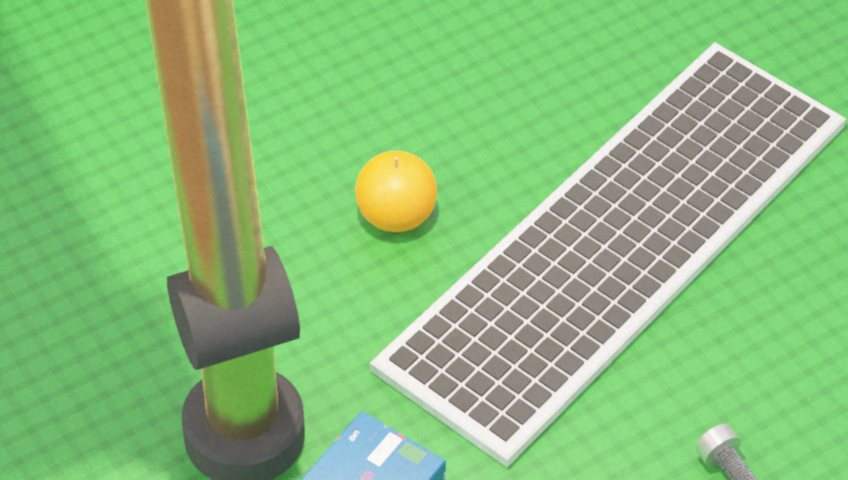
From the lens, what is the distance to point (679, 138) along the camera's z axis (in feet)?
5.779

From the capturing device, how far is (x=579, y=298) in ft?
5.441

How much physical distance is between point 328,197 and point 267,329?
302 millimetres

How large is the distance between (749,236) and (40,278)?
0.548m

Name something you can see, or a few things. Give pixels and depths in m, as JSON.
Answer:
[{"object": "keyboard", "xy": [605, 253], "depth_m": 1.686}]

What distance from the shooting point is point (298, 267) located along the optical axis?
1.696 meters

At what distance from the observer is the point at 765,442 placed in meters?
1.599

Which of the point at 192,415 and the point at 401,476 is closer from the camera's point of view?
the point at 401,476

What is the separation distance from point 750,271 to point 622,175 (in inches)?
4.98

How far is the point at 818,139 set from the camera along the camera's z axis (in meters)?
1.767

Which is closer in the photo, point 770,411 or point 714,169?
point 770,411

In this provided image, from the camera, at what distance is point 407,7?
1875 mm

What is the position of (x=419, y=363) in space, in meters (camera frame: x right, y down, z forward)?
(-0.003, 0.090, 1.619)

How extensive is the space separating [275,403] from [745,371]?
35.4cm

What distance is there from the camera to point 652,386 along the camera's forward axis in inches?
64.13

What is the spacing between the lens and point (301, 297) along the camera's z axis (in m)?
1.677

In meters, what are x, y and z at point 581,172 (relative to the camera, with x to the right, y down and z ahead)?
(0.124, -0.053, 1.741)

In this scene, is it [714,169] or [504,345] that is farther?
[714,169]
